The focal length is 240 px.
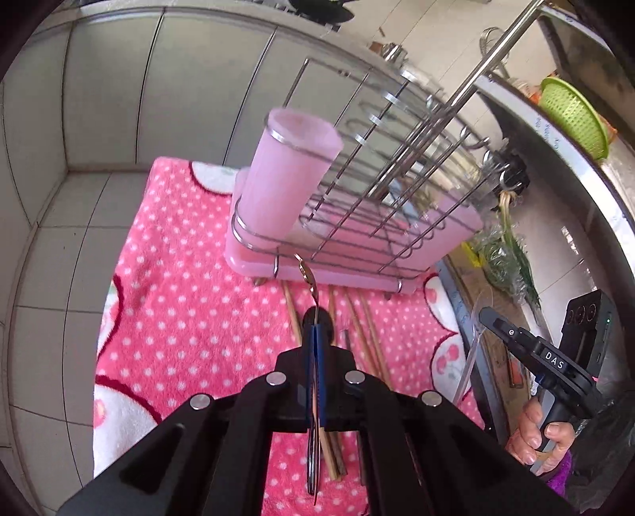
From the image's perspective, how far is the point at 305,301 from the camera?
11.04 inches

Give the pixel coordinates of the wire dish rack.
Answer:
(381, 206)

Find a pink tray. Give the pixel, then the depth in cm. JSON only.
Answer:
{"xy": [330, 274], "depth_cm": 27.3}

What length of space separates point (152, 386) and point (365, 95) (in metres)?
1.076

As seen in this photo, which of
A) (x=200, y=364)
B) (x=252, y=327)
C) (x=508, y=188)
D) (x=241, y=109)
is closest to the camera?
(x=200, y=364)

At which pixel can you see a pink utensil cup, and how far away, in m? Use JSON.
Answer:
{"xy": [288, 187], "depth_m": 0.181}

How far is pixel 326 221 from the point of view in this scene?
307 millimetres

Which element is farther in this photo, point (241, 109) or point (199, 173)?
point (241, 109)

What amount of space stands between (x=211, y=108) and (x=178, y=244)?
2.449 ft

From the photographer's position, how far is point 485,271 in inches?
20.07

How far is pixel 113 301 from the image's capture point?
16.7 cm

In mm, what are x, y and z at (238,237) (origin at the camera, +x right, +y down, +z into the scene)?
(-75, -31, 231)

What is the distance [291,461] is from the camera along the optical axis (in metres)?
0.169

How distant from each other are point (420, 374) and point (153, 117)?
1.061 meters

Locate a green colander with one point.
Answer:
(576, 115)

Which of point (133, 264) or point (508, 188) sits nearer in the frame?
point (133, 264)

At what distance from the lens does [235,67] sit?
0.580 meters

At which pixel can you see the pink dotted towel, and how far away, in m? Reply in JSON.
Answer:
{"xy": [179, 302], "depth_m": 0.207}

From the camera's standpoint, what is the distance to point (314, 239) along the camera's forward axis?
0.285m

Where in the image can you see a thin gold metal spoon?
[308,276]

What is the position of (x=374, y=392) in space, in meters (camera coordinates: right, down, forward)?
(0.020, 0.040, 0.071)

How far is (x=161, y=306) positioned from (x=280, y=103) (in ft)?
2.816

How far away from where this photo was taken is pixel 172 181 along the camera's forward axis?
26.4 centimetres
